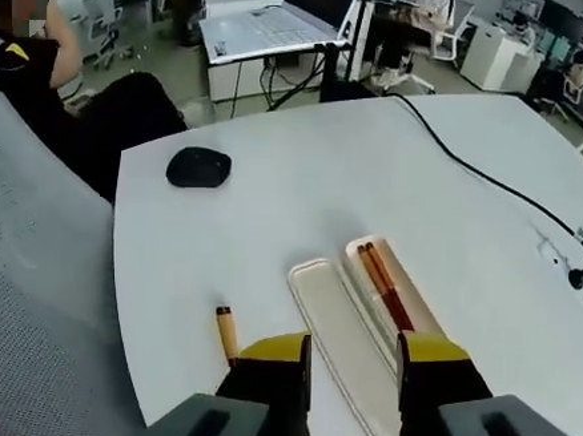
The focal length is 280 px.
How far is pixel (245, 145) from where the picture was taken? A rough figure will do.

Approximately 0.44 metres.

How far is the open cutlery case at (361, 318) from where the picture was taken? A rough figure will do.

Approximately 0.27 metres.

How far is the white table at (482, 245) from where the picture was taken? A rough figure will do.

Approximately 0.33 metres.

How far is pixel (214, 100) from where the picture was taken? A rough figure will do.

Approximately 2.00 metres.

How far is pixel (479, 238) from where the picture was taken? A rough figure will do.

Approximately 0.33 metres.

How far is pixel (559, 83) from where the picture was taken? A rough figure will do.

Approximately 2.27 metres.

